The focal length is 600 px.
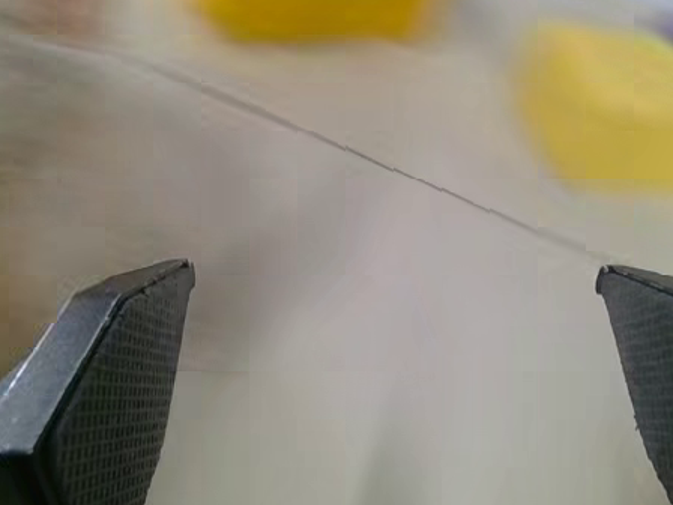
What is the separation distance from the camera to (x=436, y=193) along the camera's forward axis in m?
0.313

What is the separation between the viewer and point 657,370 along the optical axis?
8.4 cm

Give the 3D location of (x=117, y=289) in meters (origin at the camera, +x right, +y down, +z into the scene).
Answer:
(-0.029, 0.005, 0.077)

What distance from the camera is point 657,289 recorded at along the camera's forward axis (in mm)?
85

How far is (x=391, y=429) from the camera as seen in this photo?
20.6 cm

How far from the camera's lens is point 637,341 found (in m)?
0.090

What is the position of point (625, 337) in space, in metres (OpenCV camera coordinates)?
(0.046, 0.014, 0.094)

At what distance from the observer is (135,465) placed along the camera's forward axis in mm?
75

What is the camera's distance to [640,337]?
0.294ft

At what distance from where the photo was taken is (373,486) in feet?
0.630

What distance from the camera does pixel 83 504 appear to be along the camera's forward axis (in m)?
0.062

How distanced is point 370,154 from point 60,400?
27.9 cm

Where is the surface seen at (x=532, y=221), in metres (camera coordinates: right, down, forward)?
(0.104, -0.016, 0.312)
